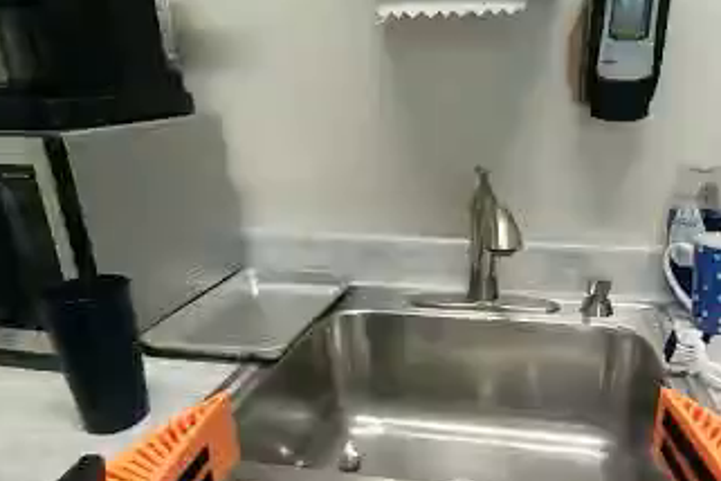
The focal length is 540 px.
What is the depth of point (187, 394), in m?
0.69
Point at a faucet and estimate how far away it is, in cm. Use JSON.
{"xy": [490, 252], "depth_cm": 86.2}
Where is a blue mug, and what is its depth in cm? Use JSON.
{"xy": [719, 284], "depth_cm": 79.0}
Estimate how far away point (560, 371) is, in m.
0.90
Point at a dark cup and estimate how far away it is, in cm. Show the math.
Location: (97, 356)
Endpoints: (83, 278), (114, 432)
Size in the image = sqrt((114 - 83)**2 + (432 - 278)**2) = 157 px
True size ~ 18.1 cm
Distance from the camera = focal length * true size / size in the image = 540 * 18.1 / 157 = 62.3 cm
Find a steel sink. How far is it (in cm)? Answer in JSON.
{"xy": [477, 398], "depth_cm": 93.4}
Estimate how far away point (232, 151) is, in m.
1.03
